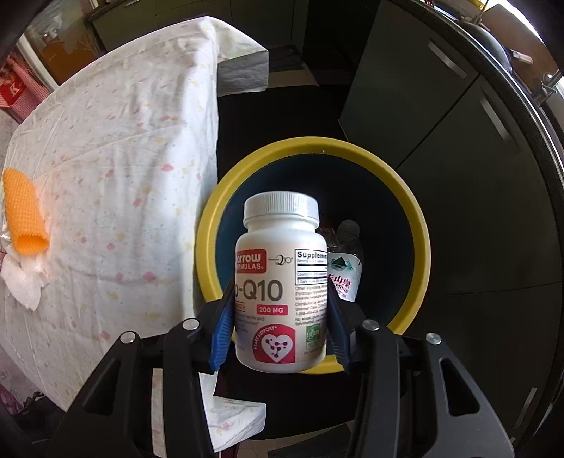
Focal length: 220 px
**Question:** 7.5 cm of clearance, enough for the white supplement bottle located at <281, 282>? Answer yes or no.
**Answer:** yes

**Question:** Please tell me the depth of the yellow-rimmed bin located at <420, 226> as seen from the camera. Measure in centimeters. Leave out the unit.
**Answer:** 19

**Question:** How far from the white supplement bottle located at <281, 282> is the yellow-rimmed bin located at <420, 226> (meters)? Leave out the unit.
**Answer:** 0.18

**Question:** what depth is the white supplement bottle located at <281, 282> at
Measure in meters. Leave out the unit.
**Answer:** 0.09

